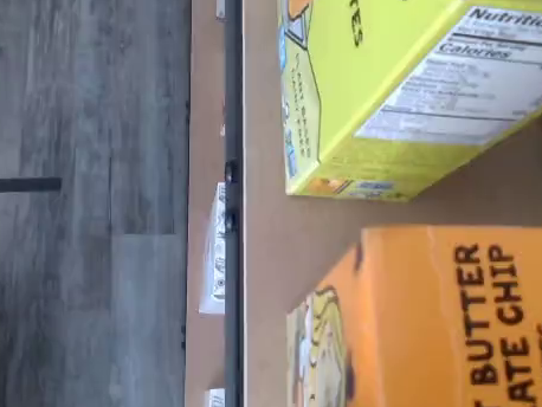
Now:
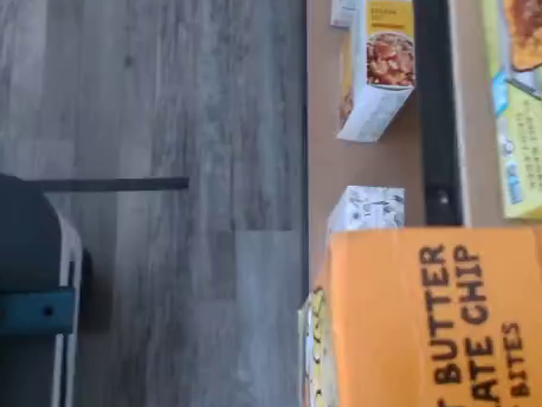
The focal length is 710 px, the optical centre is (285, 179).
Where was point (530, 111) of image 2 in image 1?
[299, 65]
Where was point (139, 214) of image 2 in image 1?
[4, 218]
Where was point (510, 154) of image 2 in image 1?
[287, 119]
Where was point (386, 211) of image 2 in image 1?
hidden
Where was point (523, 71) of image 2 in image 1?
[295, 19]
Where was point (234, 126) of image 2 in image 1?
[114, 122]
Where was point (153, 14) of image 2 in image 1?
[26, 2]
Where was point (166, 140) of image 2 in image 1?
[37, 137]
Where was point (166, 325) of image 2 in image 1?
[31, 338]
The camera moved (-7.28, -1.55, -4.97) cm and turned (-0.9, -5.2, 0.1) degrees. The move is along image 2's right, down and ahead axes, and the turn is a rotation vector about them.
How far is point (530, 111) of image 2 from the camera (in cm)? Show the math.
Same point in image 1: (299, 65)
Lens distortion: small
Without the rotation = (299, 65) rotated by (0.9, 5.2, -0.1) degrees = (364, 53)
Disparity in x = 364 - 530 = -166 px
Pixels from centre = 364 - 285 = 79 px
Depth = (focal length · move right - pixels from centre · move ahead) / disparity = (710 · (-7.28) - 79 · (-4.97)) / (-166) = (-5168.8 - (-392.63)) / (-166) = -4776.17 / (-166) = 28.8 cm
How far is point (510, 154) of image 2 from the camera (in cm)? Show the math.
Same point in image 1: (287, 119)
Lens distortion: small
Without the rotation = (287, 119) rotated by (0.9, 5.2, -0.1) degrees = (352, 107)
Disparity in x = 352 - 510 = -158 px
Pixels from centre = 352 - 285 = 67 px
Depth = (focal length · move right - pixels from centre · move ahead) / disparity = (710 · (-7.28) - 67 · (-4.97)) / (-158) = (-5168.8 - (-332.99)) / (-158) = -4835.81 / (-158) = 30.6 cm
